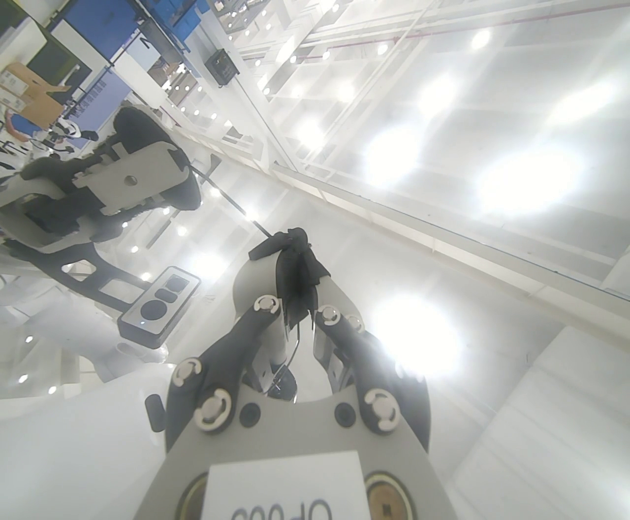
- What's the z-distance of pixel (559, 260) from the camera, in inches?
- 108.8 inches
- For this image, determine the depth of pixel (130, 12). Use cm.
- 406.8 centimeters
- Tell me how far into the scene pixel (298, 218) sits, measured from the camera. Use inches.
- 210.1 inches
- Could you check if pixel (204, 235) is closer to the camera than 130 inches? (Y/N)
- N
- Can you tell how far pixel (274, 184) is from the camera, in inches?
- 226.9 inches
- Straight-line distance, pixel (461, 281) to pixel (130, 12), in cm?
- 771.5 centimeters
